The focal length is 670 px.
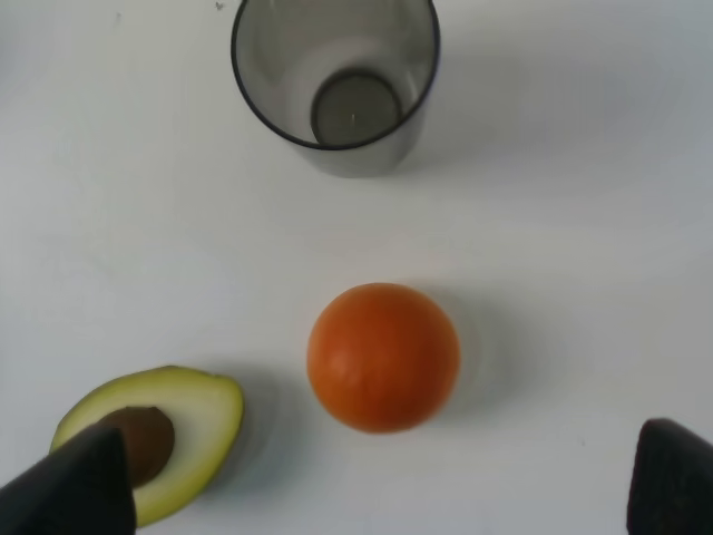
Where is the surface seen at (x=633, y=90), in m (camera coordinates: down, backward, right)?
(-0.085, -0.317, 0.130)

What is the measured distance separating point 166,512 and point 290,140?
6.66 inches

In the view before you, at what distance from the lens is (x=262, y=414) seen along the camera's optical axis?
326mm

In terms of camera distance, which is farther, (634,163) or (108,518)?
(634,163)

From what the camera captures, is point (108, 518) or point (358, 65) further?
point (358, 65)

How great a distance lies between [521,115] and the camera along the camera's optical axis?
0.32 metres

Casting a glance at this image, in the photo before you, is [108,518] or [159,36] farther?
[159,36]

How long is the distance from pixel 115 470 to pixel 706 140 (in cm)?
30.2

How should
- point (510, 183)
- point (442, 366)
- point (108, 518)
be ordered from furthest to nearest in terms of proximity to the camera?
point (510, 183)
point (442, 366)
point (108, 518)

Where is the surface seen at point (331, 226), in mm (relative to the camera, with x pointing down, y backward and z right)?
(-22, -324, -11)

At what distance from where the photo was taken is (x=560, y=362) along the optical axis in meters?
0.32

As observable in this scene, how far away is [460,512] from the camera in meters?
0.32

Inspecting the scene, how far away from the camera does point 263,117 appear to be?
22.5 cm

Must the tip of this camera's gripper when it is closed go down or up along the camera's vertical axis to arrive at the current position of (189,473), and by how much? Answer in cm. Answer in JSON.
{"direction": "down", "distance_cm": 5.6}

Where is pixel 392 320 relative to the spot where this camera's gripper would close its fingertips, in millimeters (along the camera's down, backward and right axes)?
(-11, -156, 11)

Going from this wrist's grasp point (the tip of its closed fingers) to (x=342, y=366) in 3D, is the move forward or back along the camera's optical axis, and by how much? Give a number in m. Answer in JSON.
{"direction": "forward", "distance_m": 0.155}

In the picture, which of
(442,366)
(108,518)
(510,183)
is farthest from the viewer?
(510,183)

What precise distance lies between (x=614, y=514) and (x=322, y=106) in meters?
0.24

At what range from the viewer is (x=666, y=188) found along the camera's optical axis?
316 millimetres

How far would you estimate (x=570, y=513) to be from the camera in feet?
1.04

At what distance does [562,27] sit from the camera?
318mm

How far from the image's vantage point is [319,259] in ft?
1.06

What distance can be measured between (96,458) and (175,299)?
230mm

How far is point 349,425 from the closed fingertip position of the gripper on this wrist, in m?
0.17

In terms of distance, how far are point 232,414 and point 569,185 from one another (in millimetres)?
188

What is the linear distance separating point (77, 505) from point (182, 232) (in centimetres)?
24.0

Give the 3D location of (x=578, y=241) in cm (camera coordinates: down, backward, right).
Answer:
(-1.4, -31.8, 10.6)
